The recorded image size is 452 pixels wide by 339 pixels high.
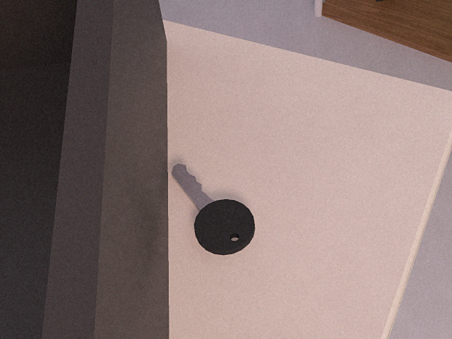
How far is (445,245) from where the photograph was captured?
126.2 cm

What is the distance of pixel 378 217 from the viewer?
317mm

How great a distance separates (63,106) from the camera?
1.210ft

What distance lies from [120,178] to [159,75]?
136mm

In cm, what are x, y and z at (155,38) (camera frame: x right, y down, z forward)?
(-3.4, -6.3, 34.4)

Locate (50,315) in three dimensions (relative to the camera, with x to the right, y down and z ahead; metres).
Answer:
(-0.041, 0.034, 0.169)

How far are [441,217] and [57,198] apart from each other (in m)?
1.19

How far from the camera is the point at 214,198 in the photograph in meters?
0.33

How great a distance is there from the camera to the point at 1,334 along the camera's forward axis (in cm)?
29.5

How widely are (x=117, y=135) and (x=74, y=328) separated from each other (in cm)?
7.0

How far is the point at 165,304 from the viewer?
0.29 m

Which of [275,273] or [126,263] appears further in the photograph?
[275,273]

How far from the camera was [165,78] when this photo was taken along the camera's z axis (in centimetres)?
37.1

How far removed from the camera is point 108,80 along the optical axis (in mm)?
213

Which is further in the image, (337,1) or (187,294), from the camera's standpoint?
(337,1)

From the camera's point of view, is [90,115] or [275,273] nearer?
[90,115]

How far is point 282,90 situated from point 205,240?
0.318 feet

